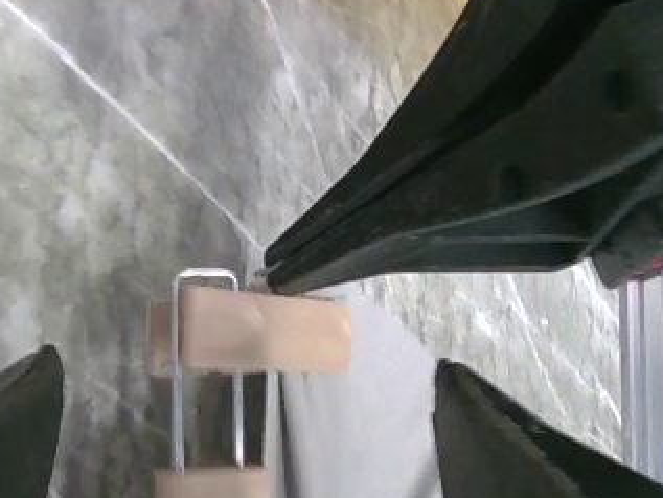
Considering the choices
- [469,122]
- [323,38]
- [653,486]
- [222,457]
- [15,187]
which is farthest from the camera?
[323,38]

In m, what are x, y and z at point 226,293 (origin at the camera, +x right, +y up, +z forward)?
(-0.026, -0.011, 0.204)

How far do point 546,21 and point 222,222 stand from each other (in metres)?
0.151

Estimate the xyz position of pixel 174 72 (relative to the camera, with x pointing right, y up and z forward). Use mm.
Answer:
(-52, 59, 272)

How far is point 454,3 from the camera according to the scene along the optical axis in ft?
1.312

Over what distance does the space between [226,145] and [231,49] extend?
0.037m

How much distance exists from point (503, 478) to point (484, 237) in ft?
0.320

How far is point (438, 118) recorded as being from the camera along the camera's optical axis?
0.566ft

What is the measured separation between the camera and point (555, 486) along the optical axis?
89 mm

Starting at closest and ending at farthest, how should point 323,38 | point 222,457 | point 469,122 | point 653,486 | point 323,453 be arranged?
point 653,486
point 469,122
point 222,457
point 323,453
point 323,38

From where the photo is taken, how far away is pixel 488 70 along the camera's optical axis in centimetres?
16.0

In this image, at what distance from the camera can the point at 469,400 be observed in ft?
0.405

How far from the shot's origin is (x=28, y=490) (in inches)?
4.92

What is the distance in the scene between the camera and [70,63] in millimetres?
244

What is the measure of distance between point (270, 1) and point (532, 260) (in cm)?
15.6

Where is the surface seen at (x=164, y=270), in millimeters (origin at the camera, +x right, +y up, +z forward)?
(-52, -7, 253)

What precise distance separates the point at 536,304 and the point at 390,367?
0.113 m

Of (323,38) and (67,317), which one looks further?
(323,38)

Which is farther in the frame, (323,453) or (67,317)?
(323,453)

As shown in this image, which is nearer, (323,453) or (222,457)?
(222,457)

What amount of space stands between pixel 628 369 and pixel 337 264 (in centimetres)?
30.3

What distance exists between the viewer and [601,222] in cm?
18.5

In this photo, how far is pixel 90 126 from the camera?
245 mm
